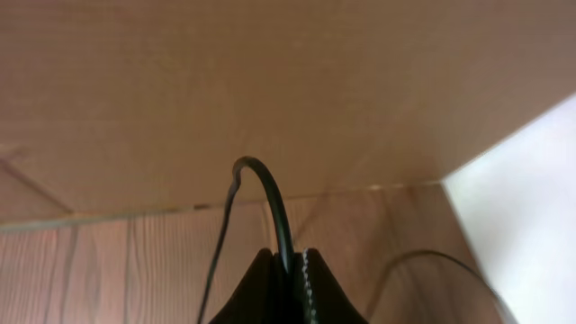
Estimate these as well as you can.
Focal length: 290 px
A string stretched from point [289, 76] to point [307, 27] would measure 4.6 cm.
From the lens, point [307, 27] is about 19.4 cm away.
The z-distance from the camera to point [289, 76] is 23.2 cm.
